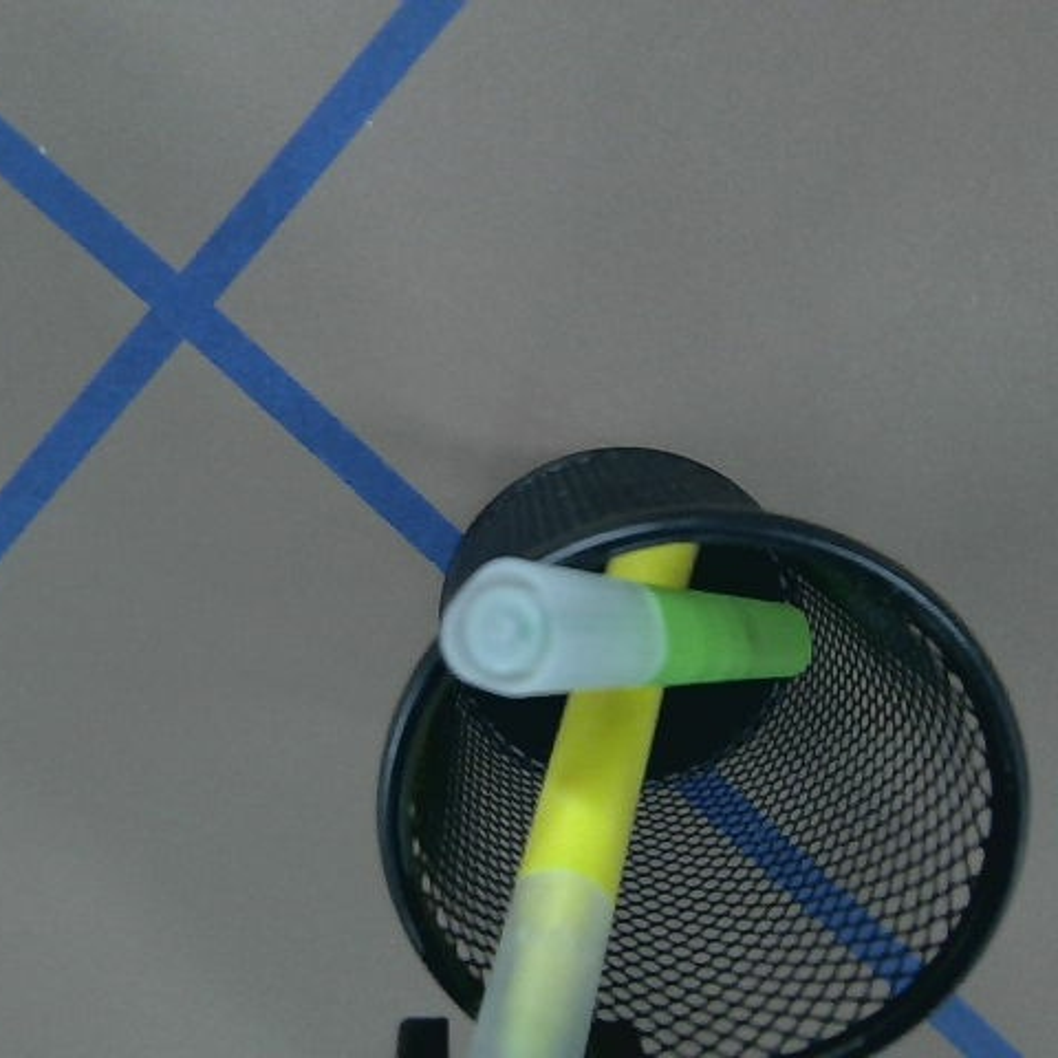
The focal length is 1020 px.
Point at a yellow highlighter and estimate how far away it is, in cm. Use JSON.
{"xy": [536, 1015], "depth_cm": 13.5}
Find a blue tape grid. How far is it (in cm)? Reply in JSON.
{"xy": [184, 298], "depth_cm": 22.6}
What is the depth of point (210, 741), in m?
0.25
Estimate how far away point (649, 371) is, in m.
0.22
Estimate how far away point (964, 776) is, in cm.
15.0
